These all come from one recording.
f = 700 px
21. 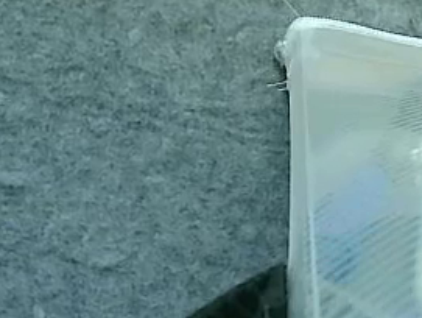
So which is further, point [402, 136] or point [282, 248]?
Point [282, 248]

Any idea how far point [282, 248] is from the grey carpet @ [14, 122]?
11.3 centimeters

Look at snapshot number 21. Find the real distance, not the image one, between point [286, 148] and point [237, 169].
2.0 centimeters

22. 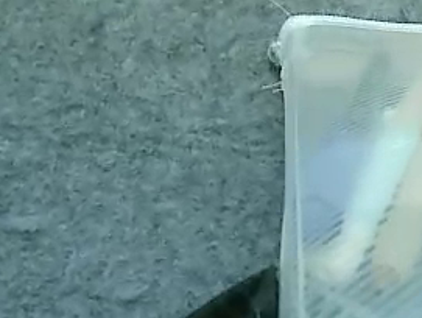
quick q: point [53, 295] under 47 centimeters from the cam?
Yes

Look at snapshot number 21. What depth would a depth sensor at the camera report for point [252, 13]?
27.6 centimeters

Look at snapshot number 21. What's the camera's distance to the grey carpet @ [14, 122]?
28.3 centimeters

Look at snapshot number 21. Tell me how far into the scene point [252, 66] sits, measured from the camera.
27.5 centimeters

